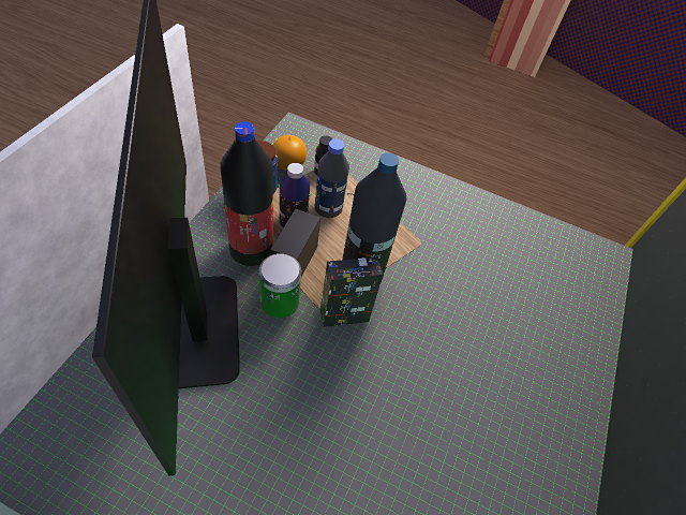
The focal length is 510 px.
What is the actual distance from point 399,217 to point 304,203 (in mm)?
246

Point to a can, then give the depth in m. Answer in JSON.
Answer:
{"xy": [280, 284], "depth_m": 0.878}

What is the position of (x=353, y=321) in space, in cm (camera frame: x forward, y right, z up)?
(96.6, 1.9, -12.0)

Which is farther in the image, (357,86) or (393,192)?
(357,86)

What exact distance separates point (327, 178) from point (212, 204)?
268 mm

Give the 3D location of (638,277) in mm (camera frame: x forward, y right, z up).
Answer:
(1068, 615, -41)

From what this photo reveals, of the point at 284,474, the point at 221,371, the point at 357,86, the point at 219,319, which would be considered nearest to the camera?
the point at 284,474

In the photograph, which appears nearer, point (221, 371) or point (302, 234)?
point (221, 371)

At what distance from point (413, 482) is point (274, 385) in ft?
0.904

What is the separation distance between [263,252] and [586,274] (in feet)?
2.278

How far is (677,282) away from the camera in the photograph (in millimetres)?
887

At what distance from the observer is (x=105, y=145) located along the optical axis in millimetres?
1198

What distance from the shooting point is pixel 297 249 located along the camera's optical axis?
942mm

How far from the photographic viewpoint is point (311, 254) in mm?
1036

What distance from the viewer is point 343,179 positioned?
1.039 metres

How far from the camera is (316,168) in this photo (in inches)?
46.49

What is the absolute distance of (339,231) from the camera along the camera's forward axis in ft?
3.618

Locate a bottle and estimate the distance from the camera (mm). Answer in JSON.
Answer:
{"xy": [293, 193], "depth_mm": 1001}

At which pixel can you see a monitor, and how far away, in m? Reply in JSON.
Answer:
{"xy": [159, 267], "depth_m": 0.629}

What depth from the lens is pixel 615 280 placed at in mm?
1109
